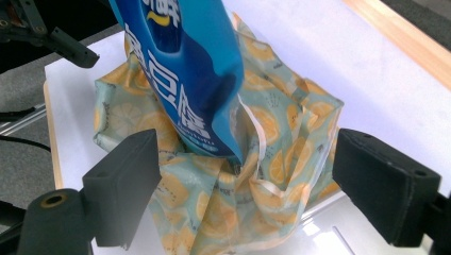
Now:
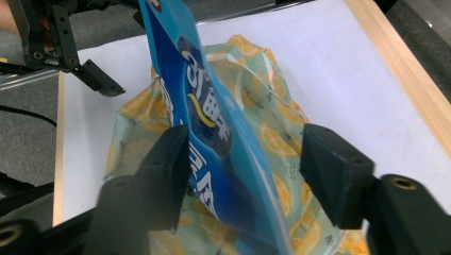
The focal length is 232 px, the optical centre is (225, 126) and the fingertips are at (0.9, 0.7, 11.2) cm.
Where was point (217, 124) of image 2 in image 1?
[170, 15]
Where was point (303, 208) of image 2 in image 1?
[293, 134]
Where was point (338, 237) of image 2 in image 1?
[328, 142]
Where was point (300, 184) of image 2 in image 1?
[284, 110]
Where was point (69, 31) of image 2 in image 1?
[32, 3]
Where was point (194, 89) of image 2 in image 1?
[149, 6]
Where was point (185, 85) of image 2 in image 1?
[143, 10]
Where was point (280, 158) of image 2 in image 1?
[259, 92]
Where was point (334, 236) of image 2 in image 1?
[324, 143]
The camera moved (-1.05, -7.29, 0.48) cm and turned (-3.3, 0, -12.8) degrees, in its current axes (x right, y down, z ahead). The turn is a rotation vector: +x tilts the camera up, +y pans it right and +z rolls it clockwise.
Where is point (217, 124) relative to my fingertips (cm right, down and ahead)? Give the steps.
In image 1: (170, 15)
Lens distortion: small
Corrected for the turn = (170, 15) rotated by (3.3, 0, 12.8) degrees = (197, -12)
Parallax in y = -12 − 124 = -136 px
Pixels from centre = -12 − 126 = -138 px
Depth = (focal length × move down − pixels from centre × move ahead) / parallax = (232 × (-7.29) − (-138) × 0.48) / (-136) = (-1691.28 − (-66.24)) / (-136) = -1625.04 / (-136) = 11.9 cm
Right of the camera = (x − centre x) × depth / focal length = (217 − 225) × 11.9 / 232 = -0.4 cm
Down from the camera = (y − centre y) × depth / focal length = (124 − 126) × 11.9 / 232 = -0.1 cm
Offset = (right, down, depth) − fingertips = (-0.4, -0.1, 11.9) − (0.9, 0.7, 11.2) = (-1.3, -0.8, 0.7) cm
Is that point where the fingertips would close? maybe
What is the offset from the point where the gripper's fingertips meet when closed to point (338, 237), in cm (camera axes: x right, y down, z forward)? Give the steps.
In image 1: (328, 142)
Lens distortion: small
Corrected for the turn = (328, 142) rotated by (3.3, 0, 12.8) degrees = (323, 151)
Parallax in y = 151 − 237 = -86 px
Pixels from centre = 151 − 126 = 25 px
Depth = (focal length × move down − pixels from centre × move ahead) / parallax = (232 × (-7.29) − 25 × 0.48) / (-86) = (-1691.28 − 12) / (-86) = -1703.28 / (-86) = 19.8 cm
Right of the camera ≈ 9.8 cm
Down from the camera ≈ 9.5 cm
Offset = (right, down, depth) − fingertips = (9.8, 9.5, 19.8) − (0.9, 0.7, 11.2) = (8.9, 8.8, 8.6) cm
Is that point where the fingertips would close? no
